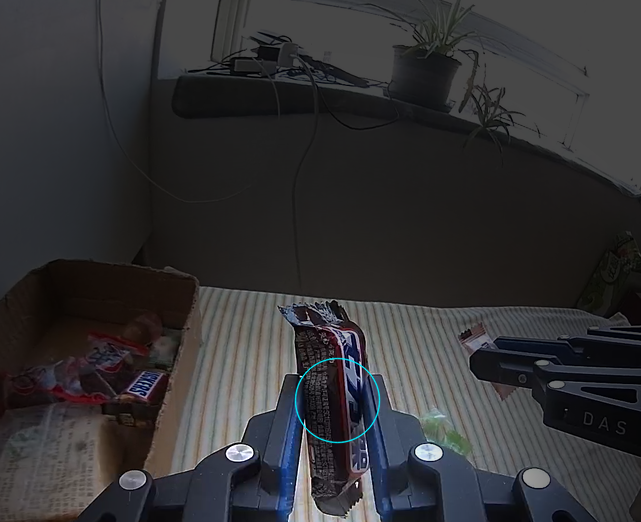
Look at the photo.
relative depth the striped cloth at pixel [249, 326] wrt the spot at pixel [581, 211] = -0.41m
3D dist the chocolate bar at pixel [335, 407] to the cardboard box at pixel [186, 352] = 0.15m
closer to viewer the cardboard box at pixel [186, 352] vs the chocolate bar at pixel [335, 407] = the chocolate bar
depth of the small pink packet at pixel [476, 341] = 0.20m
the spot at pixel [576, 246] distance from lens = 0.79m
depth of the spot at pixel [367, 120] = 0.60m
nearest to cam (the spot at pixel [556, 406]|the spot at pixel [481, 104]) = the spot at pixel [556, 406]
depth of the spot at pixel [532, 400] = 0.28m
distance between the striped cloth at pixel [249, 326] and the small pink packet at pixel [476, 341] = 0.20m
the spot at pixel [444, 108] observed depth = 0.64m
